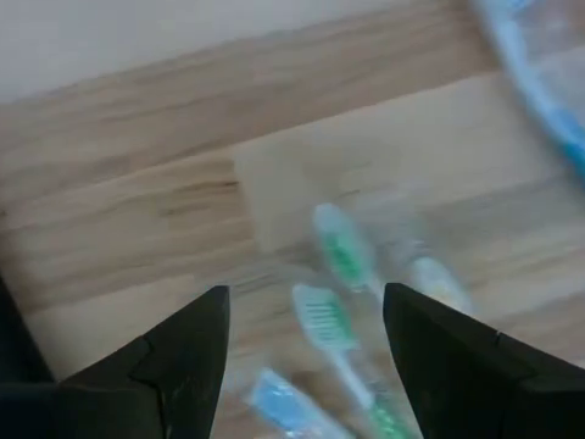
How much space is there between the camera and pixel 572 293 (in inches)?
6.60

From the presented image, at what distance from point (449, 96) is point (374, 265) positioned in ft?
0.223

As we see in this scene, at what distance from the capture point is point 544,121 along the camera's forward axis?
5.63 inches

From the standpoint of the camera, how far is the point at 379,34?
13.7 cm

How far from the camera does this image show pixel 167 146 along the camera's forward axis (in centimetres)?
14.2

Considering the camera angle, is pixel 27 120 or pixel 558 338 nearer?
pixel 27 120

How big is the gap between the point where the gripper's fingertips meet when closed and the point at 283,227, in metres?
0.047

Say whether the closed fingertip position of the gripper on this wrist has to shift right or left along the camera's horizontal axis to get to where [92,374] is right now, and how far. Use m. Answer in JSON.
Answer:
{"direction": "left", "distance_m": 0.036}

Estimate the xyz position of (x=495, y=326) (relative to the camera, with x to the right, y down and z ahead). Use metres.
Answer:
(0.086, 0.045, 0.170)

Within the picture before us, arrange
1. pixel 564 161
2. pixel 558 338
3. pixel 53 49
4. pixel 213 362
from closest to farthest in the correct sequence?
1. pixel 213 362
2. pixel 53 49
3. pixel 564 161
4. pixel 558 338

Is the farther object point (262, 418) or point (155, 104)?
point (262, 418)

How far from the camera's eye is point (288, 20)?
13.4cm

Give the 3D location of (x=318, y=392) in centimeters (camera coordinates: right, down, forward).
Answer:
(1.1, 7.5, 17.2)

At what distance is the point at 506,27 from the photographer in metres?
0.133

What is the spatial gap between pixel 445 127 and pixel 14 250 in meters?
0.171

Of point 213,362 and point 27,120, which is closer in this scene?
point 213,362

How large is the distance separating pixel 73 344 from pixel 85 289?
0.027m

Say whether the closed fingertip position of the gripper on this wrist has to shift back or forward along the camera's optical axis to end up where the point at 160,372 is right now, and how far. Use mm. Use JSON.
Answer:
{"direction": "back", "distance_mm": 51}

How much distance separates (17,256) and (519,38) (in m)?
0.201

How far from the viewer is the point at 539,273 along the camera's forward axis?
0.539 feet

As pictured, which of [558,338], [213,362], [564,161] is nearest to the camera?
[213,362]

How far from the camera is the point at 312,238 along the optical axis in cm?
15.4

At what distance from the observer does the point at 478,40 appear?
0.456ft

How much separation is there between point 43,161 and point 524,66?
0.175 metres

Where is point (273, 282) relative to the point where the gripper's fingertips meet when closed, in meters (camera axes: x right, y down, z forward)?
(-0.013, 0.005, 0.048)

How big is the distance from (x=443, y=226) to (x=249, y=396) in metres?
0.109

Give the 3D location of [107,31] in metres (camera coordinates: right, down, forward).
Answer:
(-0.063, -0.064, 0.131)
